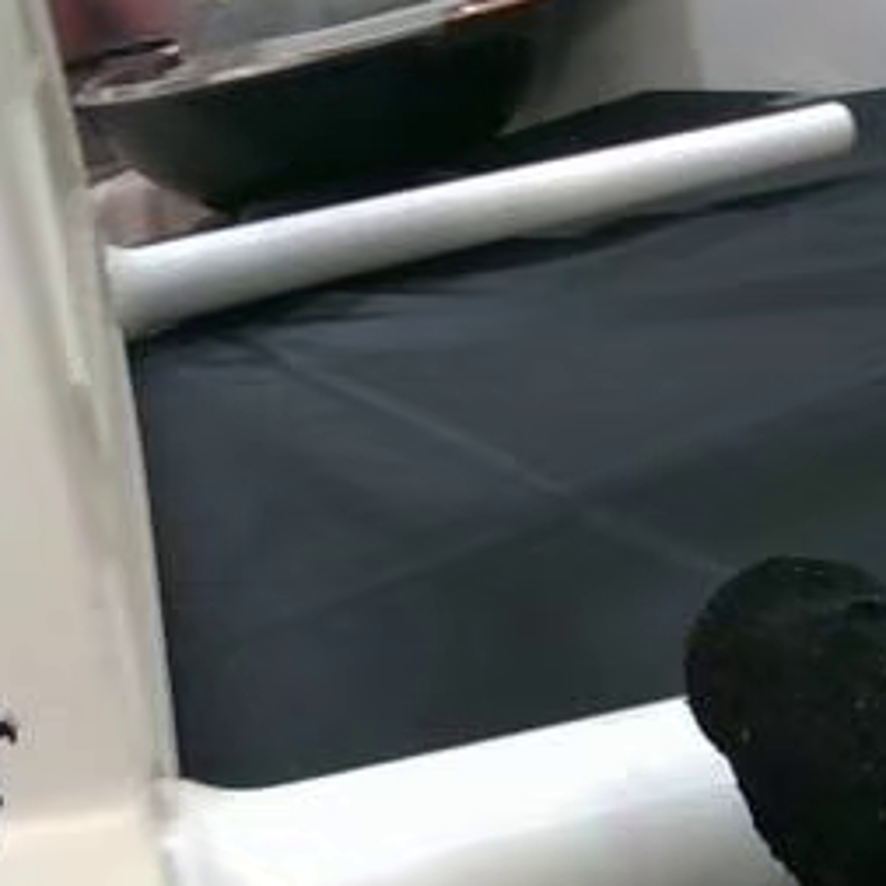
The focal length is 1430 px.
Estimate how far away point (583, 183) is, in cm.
67.4
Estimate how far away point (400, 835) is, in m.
0.196
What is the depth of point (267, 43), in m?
0.906
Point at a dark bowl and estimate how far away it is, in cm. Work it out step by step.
Location: (239, 134)
Edges: (118, 143), (524, 91)
Size in pixels = √((524 - 118)² + (143 - 91)²) = 409 px
Actual size ≈ 27.8 cm
Depth = focal length × actual size / size in pixels = 1430 × 27.8 / 409 = 97.2 cm
